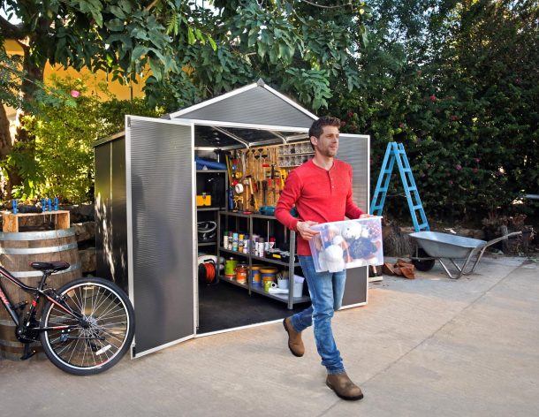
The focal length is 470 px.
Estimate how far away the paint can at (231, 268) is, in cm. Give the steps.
Edge pixels: (232, 257), (230, 279)
Actual size ≈ 32.3 cm
Apparent size = √((232 - 230)² + (279 - 257)²) = 22 px
Distance from the camera = focal length × actual size / apparent size = 470 × 32.3 / 22 = 690.0 cm
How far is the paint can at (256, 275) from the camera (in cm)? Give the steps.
Edge pixels: (256, 265), (256, 286)
Actual size ≈ 28.9 cm
Apparent size = 286 - 265 = 21 px
Distance from the camera = focal length × actual size / apparent size = 470 × 28.9 / 21 = 646.8 cm
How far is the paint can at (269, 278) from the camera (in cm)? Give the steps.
Edge pixels: (267, 267), (268, 292)
Actual size ≈ 32.8 cm
Apparent size = √((268 - 267)² + (292 - 267)²) = 25 px
Distance from the camera = focal length × actual size / apparent size = 470 × 32.8 / 25 = 616.6 cm
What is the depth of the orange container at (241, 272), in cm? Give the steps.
Edge pixels: (241, 263), (241, 284)
Actual size ≈ 29.6 cm
Apparent size = 284 - 263 = 21 px
Distance from the camera = focal length × actual size / apparent size = 470 × 29.6 / 21 = 662.5 cm
